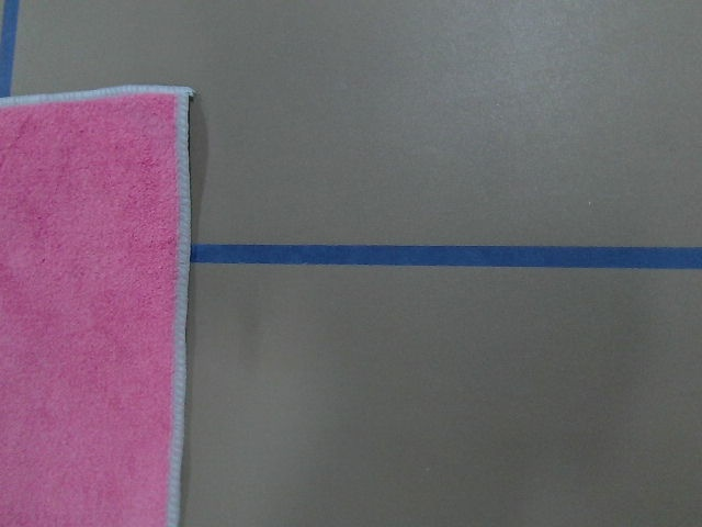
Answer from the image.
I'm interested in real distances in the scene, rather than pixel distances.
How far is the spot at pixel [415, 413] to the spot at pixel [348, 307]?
Roughly 0.060 metres.
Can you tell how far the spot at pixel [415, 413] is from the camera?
Roughly 0.244 metres.
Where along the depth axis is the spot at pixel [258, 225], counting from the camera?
Roughly 0.265 metres.
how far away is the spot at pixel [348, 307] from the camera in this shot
Roughly 0.254 metres.
